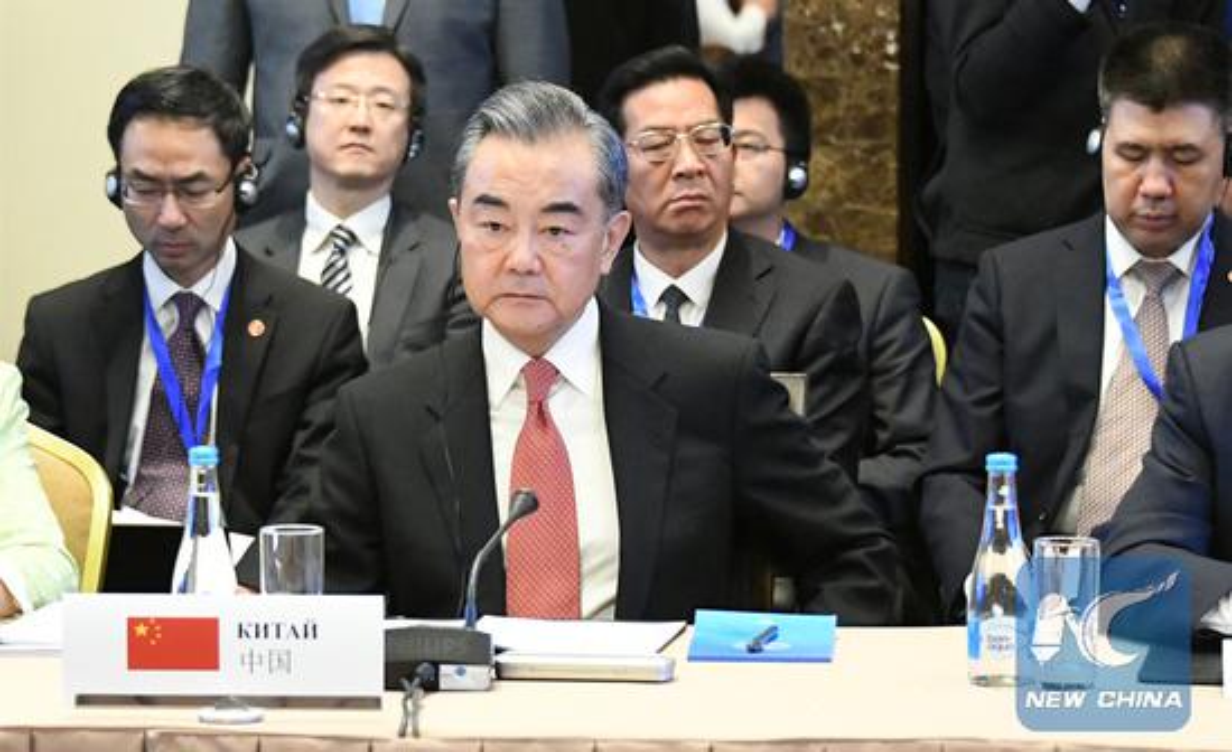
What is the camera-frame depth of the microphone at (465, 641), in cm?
584.8
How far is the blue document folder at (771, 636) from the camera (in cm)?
642.2
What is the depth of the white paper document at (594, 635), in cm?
634.4
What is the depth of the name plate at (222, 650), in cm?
552.0
